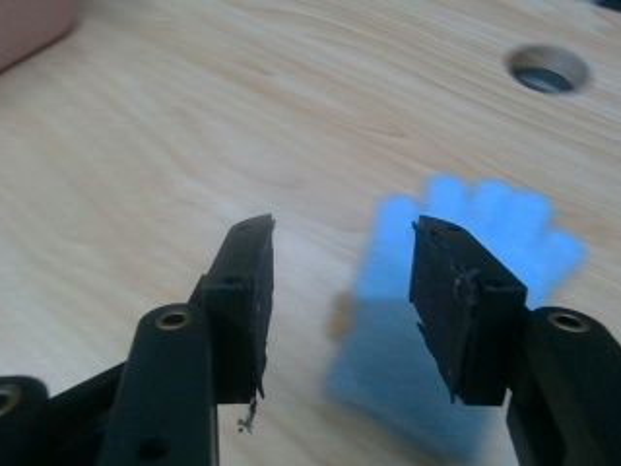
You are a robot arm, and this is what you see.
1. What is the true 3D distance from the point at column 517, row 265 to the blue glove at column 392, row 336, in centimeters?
6.1 centimeters.
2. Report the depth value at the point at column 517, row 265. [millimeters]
175 millimeters.
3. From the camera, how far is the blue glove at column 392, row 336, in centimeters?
16.3 centimeters.
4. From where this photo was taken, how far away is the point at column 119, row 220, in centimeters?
21.0 centimeters.
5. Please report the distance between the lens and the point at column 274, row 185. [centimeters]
21.9 centimeters.
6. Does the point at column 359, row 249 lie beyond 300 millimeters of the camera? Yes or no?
No.
